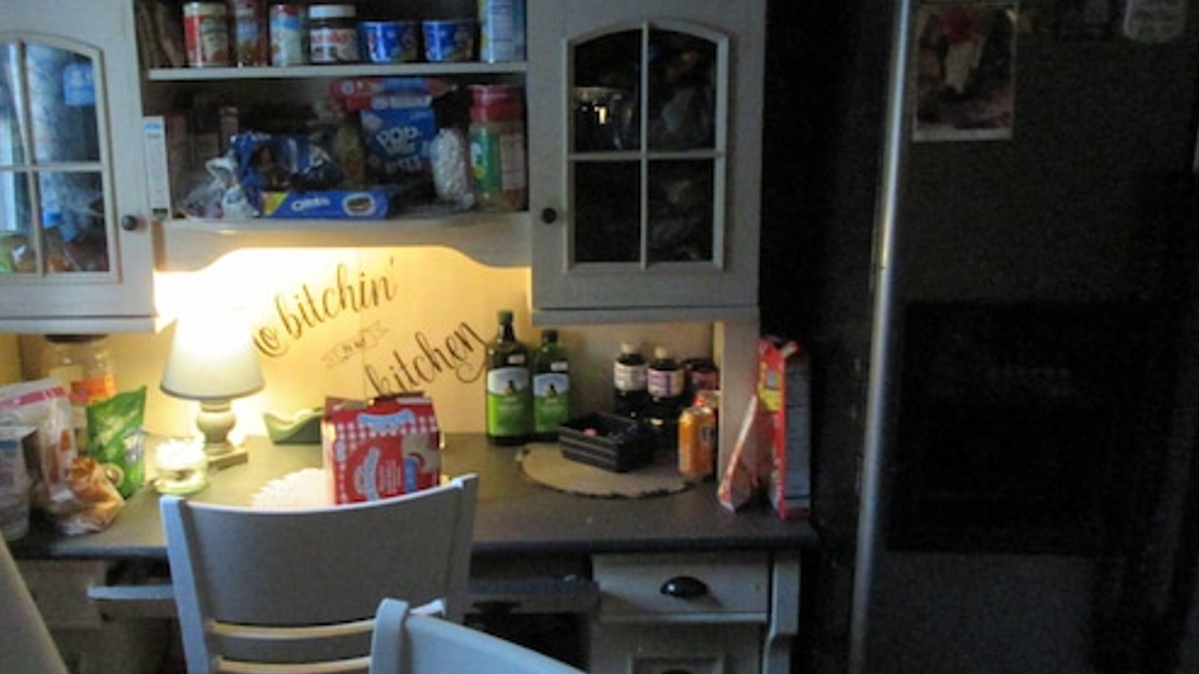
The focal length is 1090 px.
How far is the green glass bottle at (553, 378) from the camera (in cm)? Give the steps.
Edge pixels: (551, 329), (551, 440)
Actual size ≈ 22.1 cm
Size in pixels = 440 - 329 = 111 px
Depth = focal length × actual size / size in pixels = 1090 × 22.1 / 111 = 217.0 cm
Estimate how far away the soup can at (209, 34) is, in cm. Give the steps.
Edge pixels: (206, 0), (206, 68)
Actual size ≈ 11.6 cm
Size in pixels = 68 - 0 = 68 px
Depth = focal length × actual size / size in pixels = 1090 × 11.6 / 68 = 185.9 cm
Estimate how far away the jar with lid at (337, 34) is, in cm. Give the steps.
Edge pixels: (334, 3), (334, 64)
Actual size ≈ 10.3 cm
Size in pixels = 64 - 3 = 61 px
Depth = focal length × actual size / size in pixels = 1090 × 10.3 / 61 = 184.0 cm
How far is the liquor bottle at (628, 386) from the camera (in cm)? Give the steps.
Edge pixels: (629, 345), (631, 418)
Actual size ≈ 14.5 cm
Size in pixels = √((631 - 629)² + (418 - 345)²) = 73 px
Depth = focal length × actual size / size in pixels = 1090 × 14.5 / 73 = 216.5 cm
